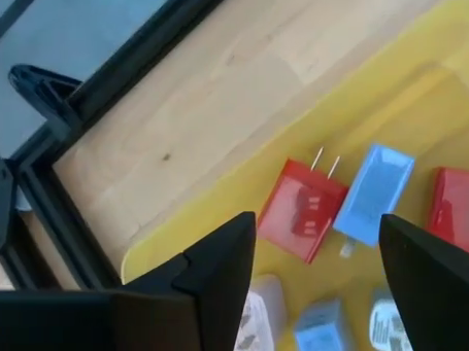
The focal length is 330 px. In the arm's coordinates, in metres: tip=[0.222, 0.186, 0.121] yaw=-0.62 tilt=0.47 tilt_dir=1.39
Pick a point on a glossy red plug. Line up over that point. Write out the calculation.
Glossy red plug: pixel (306, 198)
Spot straight below the gripper: (335, 213)
Error right in the picture ≈ -0.019 m
Error up in the picture ≈ 0.008 m
Picture right, in the arm's axes = (cos(yaw), sin(yaw)) = (cos(-0.62), sin(-0.62)) = (0.814, -0.581)
Picture up, in the arm's axes = (-sin(yaw), cos(yaw)) = (0.581, 0.814)
Move = error right × picture right + error up × picture up = -0.019 × (0.814, -0.581) + 0.008 × (0.581, 0.814) = (-0.011, 0.018) m
New position = tip + move = (0.222, 0.186) + (-0.011, 0.018) = (0.211, 0.204) m
Distance to move = √((-0.011)² + 0.018²) = 0.021 m
Lined up to begin with (within 0.02 m)? 0.021 ≥ 0.02, so no
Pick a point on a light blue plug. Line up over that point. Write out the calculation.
Light blue plug: pixel (387, 169)
Spot straight below the gripper: (335, 213)
Error right in the picture ≈ 0.029 m
Error up in the picture ≈ 0.025 m
Picture right, in the arm's axes = (cos(yaw), sin(yaw)) = (cos(-0.62), sin(-0.62)) = (0.814, -0.581)
Picture up, in the arm's axes = (-sin(yaw), cos(yaw)) = (0.581, 0.814)
Move = error right × picture right + error up × picture up = 0.029 × (0.814, -0.581) + 0.025 × (0.581, 0.814) = (0.038, 0.004) m
New position = tip + move = (0.222, 0.186) + (0.038, 0.004) = (0.260, 0.190) m
Distance to move = √(0.038² + 0.004²) = 0.038 m
Lined up to begin with (within 0.02 m)? 0.038 ≥ 0.02, so no
